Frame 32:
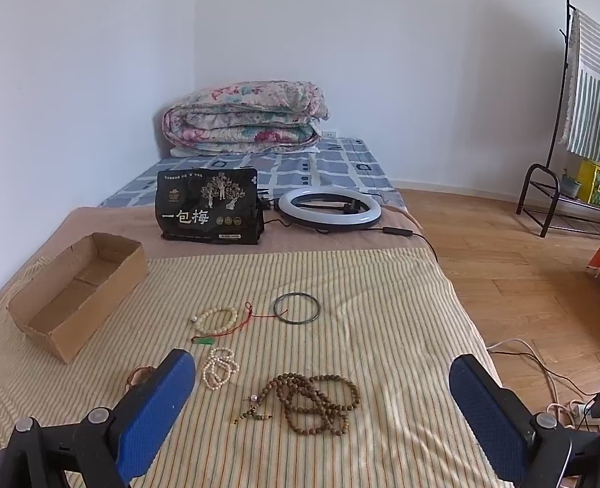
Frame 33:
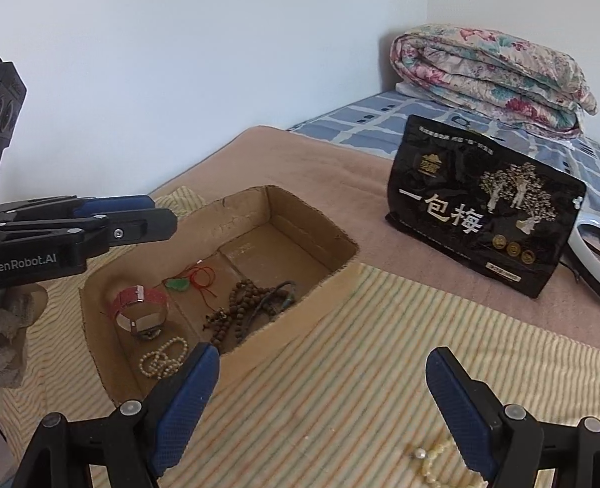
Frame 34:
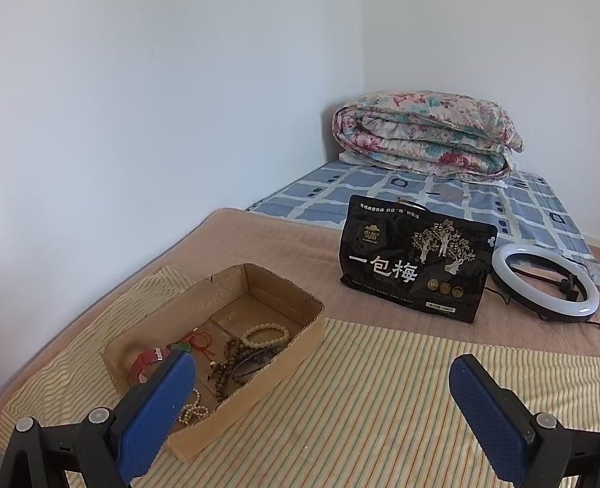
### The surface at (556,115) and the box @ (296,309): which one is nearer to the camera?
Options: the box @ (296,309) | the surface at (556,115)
the box @ (296,309)

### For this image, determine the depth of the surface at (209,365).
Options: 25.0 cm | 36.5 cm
36.5 cm

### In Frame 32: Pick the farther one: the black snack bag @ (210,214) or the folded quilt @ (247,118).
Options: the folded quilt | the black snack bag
the folded quilt

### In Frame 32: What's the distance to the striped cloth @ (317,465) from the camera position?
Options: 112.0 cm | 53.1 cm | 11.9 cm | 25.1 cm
25.1 cm

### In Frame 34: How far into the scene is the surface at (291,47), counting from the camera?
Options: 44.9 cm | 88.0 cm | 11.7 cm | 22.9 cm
88.0 cm

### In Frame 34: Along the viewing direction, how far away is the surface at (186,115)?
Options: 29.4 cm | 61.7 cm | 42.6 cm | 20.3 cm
61.7 cm

